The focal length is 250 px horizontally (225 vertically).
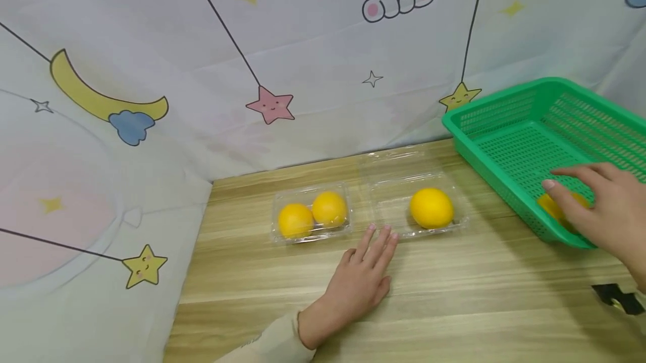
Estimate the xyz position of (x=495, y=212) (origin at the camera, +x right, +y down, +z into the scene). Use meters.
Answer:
(0.326, 0.066, 0.479)

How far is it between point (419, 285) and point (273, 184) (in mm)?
426

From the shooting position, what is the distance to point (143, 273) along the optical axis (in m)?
0.464

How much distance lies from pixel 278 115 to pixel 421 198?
355mm

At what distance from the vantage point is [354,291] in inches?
14.83

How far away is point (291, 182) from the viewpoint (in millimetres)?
649

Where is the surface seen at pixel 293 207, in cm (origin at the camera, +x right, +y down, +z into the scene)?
(-7.1, 6.3, 52.7)

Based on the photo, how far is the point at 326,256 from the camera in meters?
0.508

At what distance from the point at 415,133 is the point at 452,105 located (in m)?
0.106

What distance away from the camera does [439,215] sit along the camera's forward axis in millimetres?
451

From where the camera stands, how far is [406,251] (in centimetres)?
47.6

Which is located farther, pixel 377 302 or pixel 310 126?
pixel 310 126

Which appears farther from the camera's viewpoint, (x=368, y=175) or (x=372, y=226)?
(x=368, y=175)

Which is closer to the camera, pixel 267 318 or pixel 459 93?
pixel 267 318

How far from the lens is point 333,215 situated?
0.487 metres

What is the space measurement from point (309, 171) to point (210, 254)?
1.045 ft

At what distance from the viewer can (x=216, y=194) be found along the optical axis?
0.679m

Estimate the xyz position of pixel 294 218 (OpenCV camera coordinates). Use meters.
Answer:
(-0.068, 0.086, 0.509)

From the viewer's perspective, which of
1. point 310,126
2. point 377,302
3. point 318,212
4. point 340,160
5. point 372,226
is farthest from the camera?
point 340,160

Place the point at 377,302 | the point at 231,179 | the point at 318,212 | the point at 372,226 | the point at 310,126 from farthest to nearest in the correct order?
the point at 231,179, the point at 310,126, the point at 318,212, the point at 372,226, the point at 377,302

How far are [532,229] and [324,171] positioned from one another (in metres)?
0.437

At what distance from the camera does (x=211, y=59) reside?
441 mm

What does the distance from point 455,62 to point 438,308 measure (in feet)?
1.628
